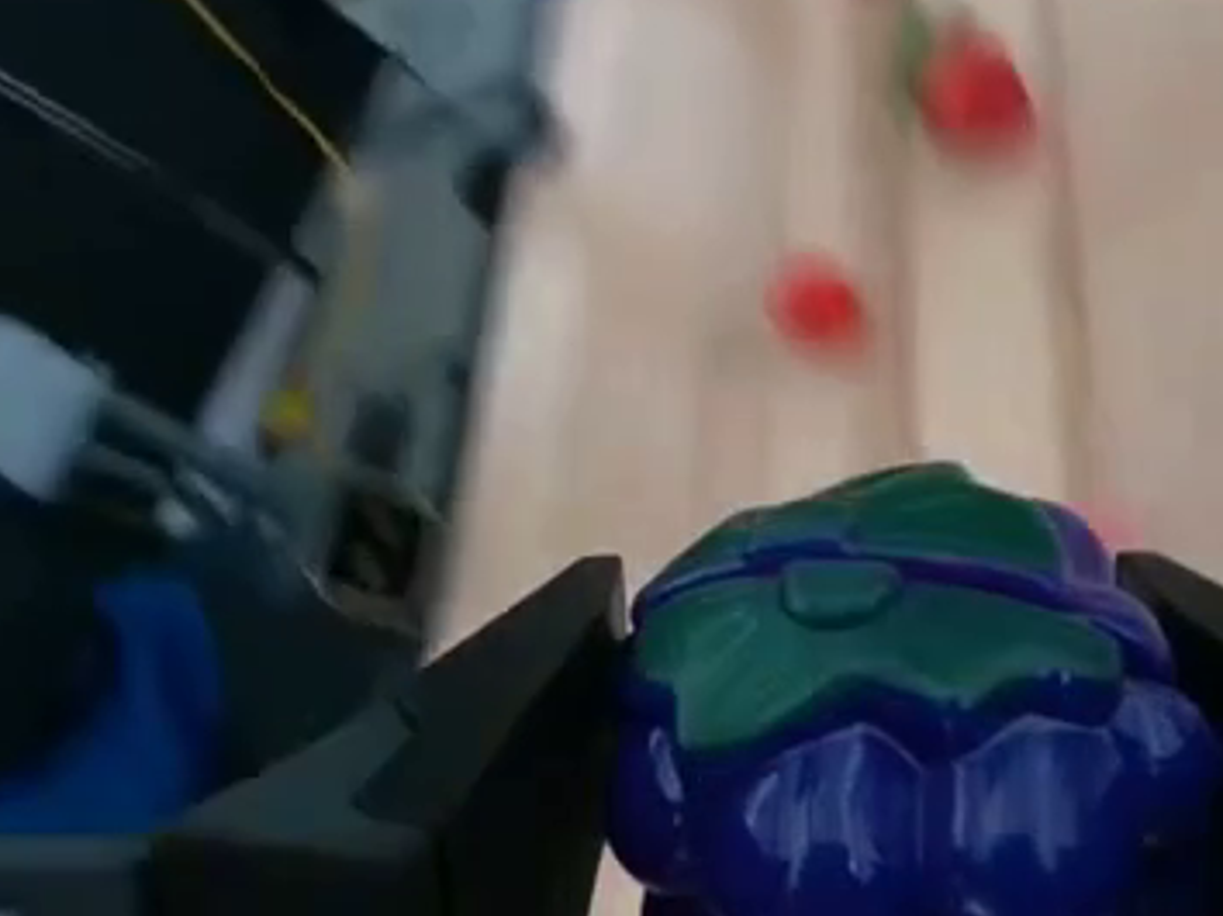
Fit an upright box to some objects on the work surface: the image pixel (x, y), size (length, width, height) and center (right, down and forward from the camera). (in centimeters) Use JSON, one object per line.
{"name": "red toy strawberry", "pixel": [969, 95], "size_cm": [3.6, 2.8, 2.9], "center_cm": [10.4, -10.7, 30.9]}
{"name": "red toy strawberry", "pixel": [813, 302], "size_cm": [2.4, 2.1, 2.1], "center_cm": [6.1, -4.3, 32.0]}

